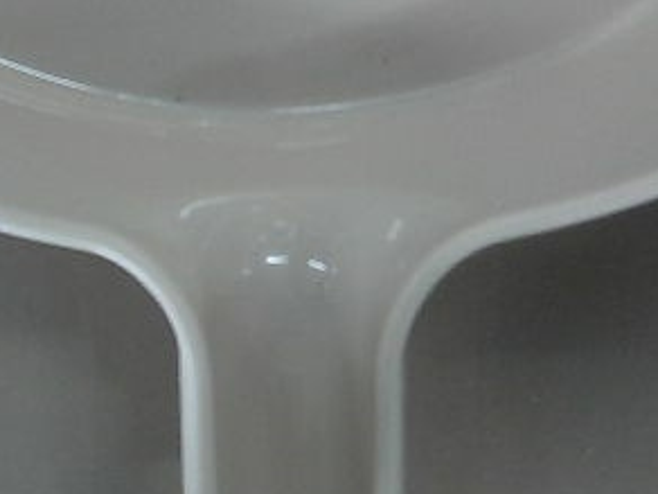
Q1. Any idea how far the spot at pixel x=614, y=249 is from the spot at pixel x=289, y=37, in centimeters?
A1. 7.6

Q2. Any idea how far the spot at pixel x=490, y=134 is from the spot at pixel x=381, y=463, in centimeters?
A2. 6.0

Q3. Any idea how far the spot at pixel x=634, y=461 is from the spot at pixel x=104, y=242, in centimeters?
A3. 13.1

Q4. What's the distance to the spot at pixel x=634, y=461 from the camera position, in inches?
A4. 8.9

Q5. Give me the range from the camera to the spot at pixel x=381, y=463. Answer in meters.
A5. 0.150

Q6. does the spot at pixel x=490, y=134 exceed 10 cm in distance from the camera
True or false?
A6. True.

